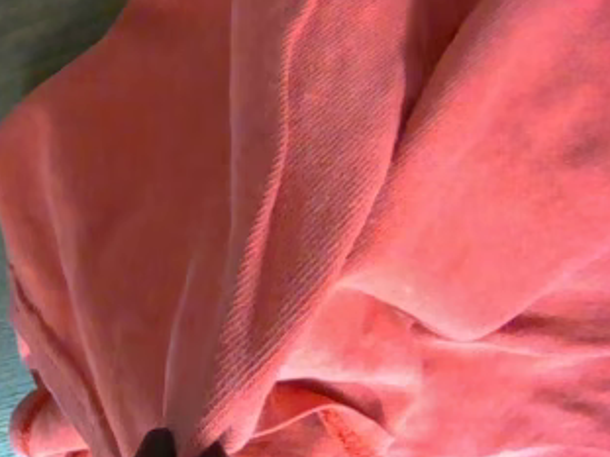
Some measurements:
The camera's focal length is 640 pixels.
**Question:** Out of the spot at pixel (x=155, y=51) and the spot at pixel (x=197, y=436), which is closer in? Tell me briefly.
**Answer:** Should be the spot at pixel (x=197, y=436).

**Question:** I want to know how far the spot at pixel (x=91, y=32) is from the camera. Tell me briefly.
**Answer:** I'd say 19.7 centimeters.

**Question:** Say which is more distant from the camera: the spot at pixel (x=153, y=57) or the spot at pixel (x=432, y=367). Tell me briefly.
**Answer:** Looks like the spot at pixel (x=432, y=367).

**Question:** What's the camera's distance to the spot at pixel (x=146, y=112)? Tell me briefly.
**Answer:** The camera is 17.7 centimeters from the spot at pixel (x=146, y=112).

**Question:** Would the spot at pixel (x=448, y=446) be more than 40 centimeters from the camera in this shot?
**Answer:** No

